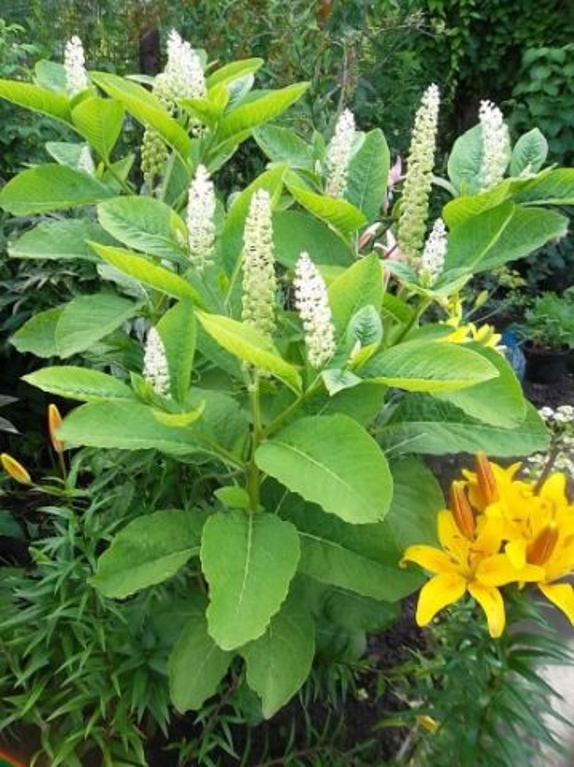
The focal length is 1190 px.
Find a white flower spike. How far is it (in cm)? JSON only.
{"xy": [314, 312], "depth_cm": 98.0}
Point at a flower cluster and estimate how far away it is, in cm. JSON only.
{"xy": [419, 176], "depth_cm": 110.7}
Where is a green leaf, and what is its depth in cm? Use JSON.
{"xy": [458, 430], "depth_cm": 118.8}
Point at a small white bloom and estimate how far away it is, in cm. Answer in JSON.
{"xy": [259, 266], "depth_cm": 99.0}
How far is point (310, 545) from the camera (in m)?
1.19
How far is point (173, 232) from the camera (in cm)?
112.7
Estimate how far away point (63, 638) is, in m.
1.26
